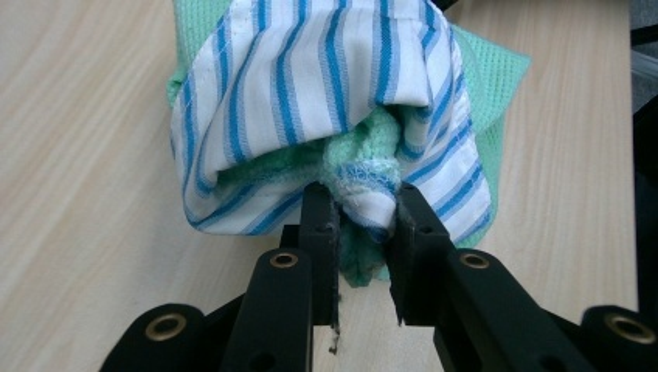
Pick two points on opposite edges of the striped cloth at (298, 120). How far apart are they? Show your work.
Actual size: about 9.3 cm
Endpoints: (171, 120), (470, 120)
Size in pixels = 470 - 171 = 299 px
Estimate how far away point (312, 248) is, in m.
0.075
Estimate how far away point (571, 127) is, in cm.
21.3
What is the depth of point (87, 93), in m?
0.179
